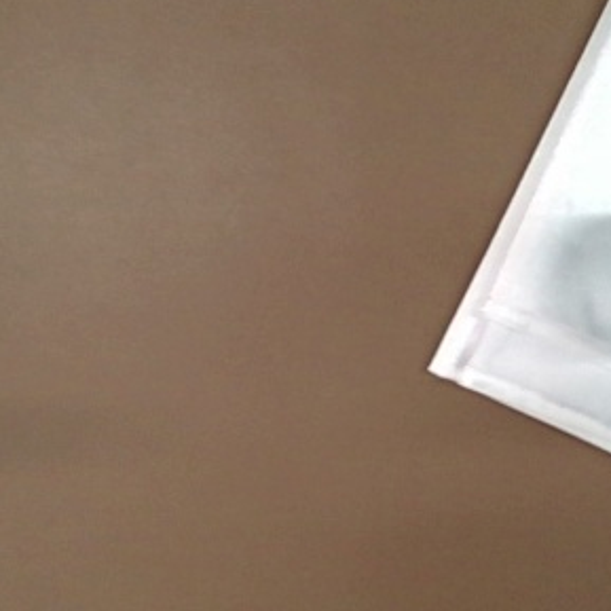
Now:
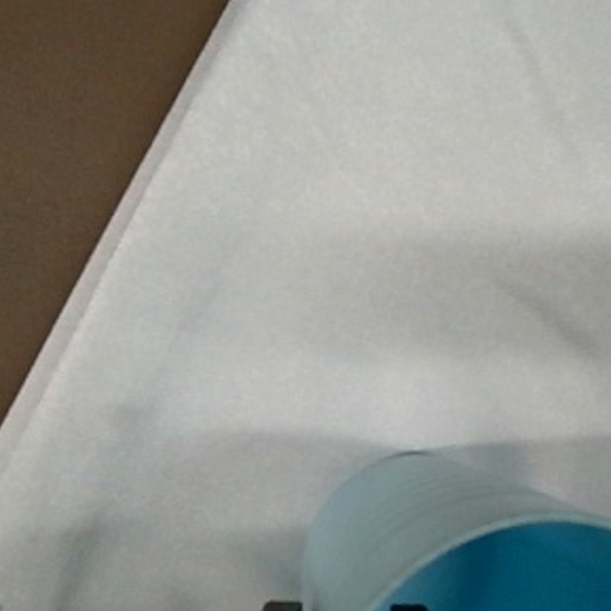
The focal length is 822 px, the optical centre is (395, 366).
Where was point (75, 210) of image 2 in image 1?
[536, 110]
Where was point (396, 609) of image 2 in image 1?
on the gripper
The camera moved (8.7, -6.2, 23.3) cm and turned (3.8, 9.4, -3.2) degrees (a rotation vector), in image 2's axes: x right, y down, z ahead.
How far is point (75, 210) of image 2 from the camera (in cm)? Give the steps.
Match in image 1: (536, 110)
Lens distortion: small
Without the rotation = (536, 110) rotated by (-3.8, -9.4, 3.2) degrees = (411, 176)
Shift in x = 411 - 75 = 336 px
Pixels from centre = 411 - 395 = 16 px
Depth = (focal length · move right - pixels from centre · move ahead) / shift = (822 · 8.7 - 16 · 23.3) / 336 = (7151.4 - 372.8) / 336 = 6778.6 / 336 = 20.2 cm
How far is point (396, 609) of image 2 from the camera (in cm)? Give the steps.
Match in image 1: it moves with the camera, so can't triangulate
Estimated depth ≈ 15.9 cm
